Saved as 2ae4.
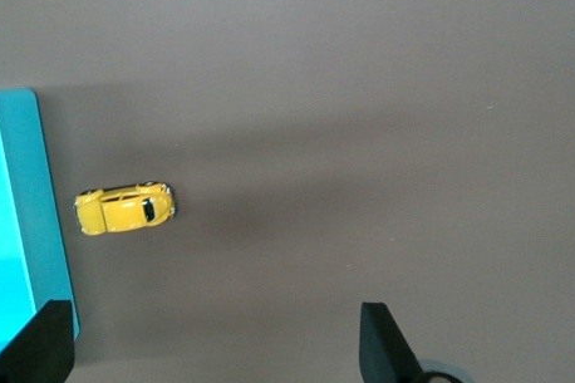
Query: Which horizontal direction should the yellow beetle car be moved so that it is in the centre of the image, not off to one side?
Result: right
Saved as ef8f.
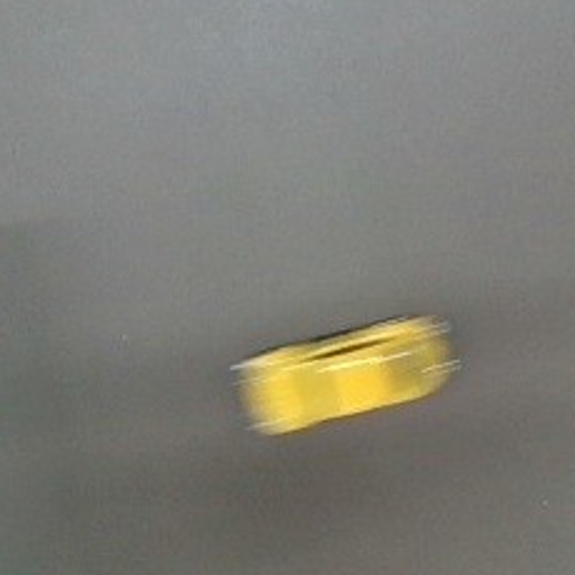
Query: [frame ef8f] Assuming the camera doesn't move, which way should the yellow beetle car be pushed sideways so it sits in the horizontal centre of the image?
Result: left
